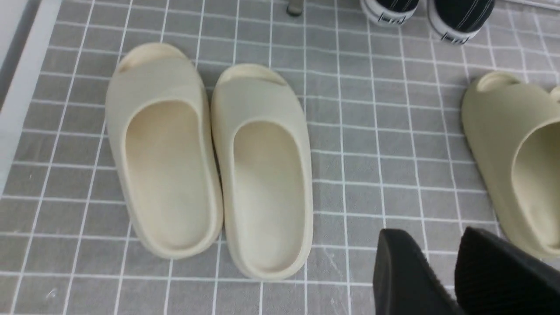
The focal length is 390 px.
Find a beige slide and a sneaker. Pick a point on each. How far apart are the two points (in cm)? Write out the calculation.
Beige slide: at (148, 166), depth ≈ 44.3 cm
Sneaker: at (457, 18), depth ≈ 45.3 cm
Offset across the image ≈ 38.9 cm
Depth offset = 45.3 - 44.3 = 1.0 cm
Distance = sqrt(offset across the image^2 + depth offset^2) = sqrt(38.9^2 + 1.0^2) = 38.9 cm
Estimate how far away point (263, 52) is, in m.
0.54
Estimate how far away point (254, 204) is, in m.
0.44
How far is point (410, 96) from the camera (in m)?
0.55
